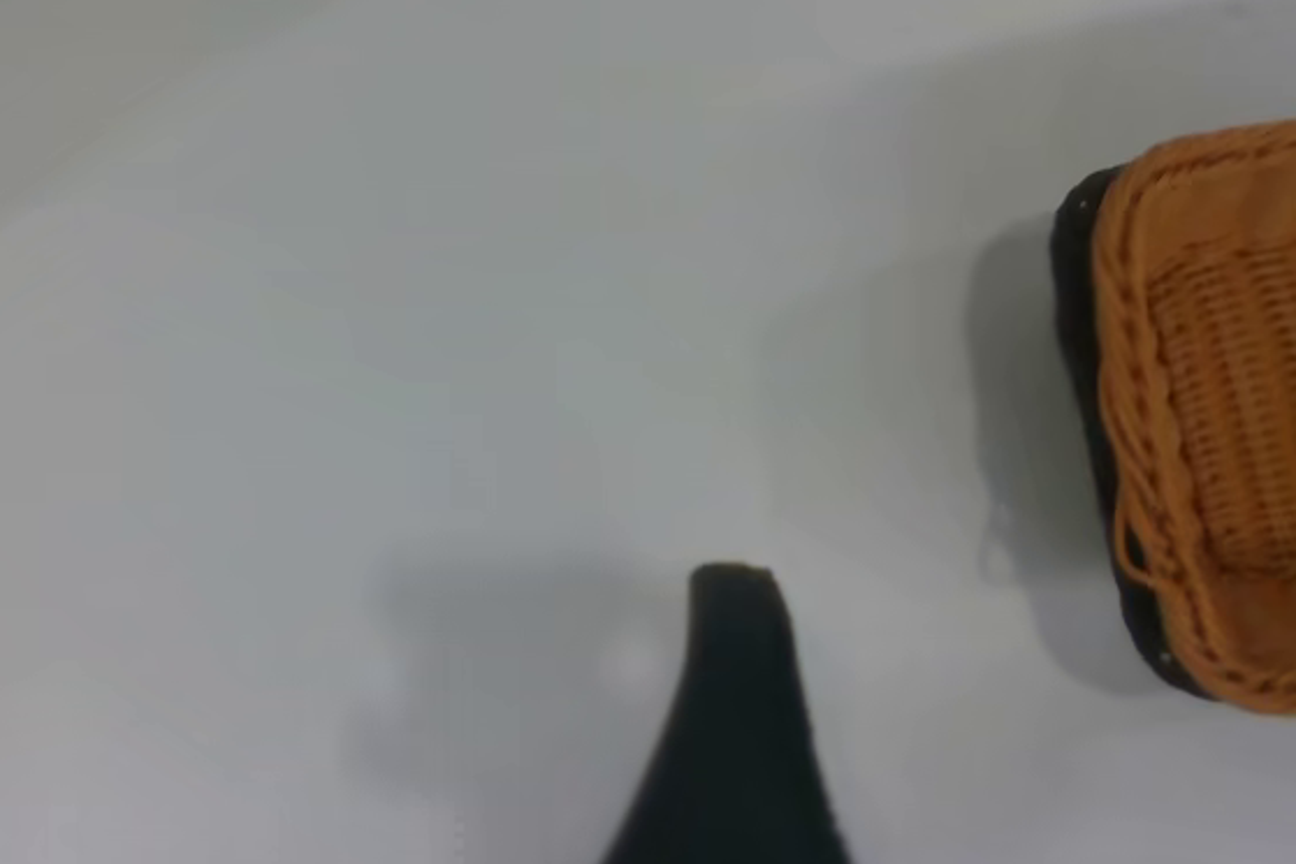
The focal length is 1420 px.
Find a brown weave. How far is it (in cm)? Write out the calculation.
Pixel: (1195, 230)
Edges: (1195, 137), (1195, 677)
Apparent span = 677 - 137 = 540 px
Actual span: about 20.3 cm
Distance = focal length * actual span / apparent span = 1420 * 20.3 / 540 = 53.4 cm
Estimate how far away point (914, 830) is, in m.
0.595
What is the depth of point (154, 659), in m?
0.623
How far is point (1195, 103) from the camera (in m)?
0.652
